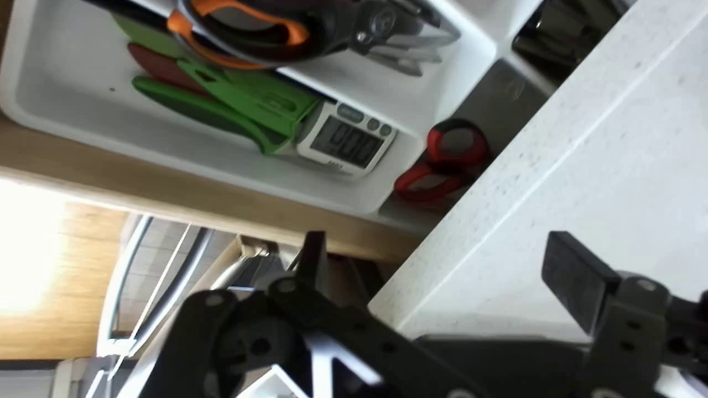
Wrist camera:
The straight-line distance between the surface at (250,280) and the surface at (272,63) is 0.27m.
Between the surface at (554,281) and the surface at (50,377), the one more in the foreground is the surface at (554,281).
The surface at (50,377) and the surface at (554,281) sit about 2.15m from each other.
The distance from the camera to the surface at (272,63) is 0.23m.
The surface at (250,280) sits 0.44m from the camera.
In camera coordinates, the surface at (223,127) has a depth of 0.31m.
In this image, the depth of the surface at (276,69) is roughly 0.27m.
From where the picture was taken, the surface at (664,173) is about 0.30m away.
